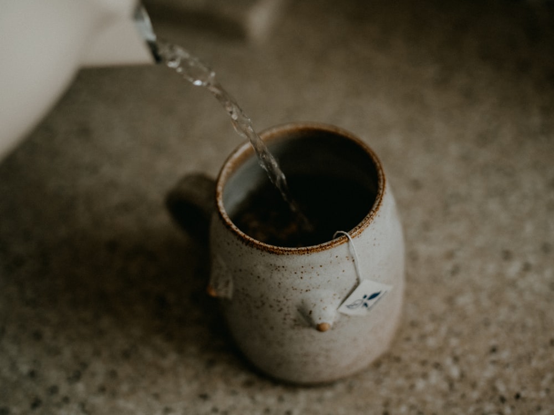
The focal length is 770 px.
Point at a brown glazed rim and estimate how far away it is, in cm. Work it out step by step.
Position in the image: (277, 135)
Opposite edges: (215, 190), (383, 180)
Apparent span = √((383 - 215)² + (190 - 180)²) = 168 px
True span ≈ 8.0 cm
Depth = focal length × true span / apparent span = 770 × 8.0 / 168 = 36.7 cm
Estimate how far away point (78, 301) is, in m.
0.470
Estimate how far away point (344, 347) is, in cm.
37.6
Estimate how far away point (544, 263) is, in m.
0.454
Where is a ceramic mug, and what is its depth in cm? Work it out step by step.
Position in the image: (312, 280)
Opposite edges: (272, 129), (334, 379)
Apparent span = √((334 - 272)² + (379 - 129)²) = 258 px
True span ≈ 12.3 cm
Depth = focal length × true span / apparent span = 770 × 12.3 / 258 = 36.7 cm
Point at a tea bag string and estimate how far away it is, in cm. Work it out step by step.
Position in the image: (353, 253)
Opposite edges: (343, 231), (361, 280)
Apparent span = √((361 - 343)² + (280 - 231)²) = 52 px
True span ≈ 2.4 cm
Depth = focal length × true span / apparent span = 770 × 2.4 / 52 = 35.5 cm
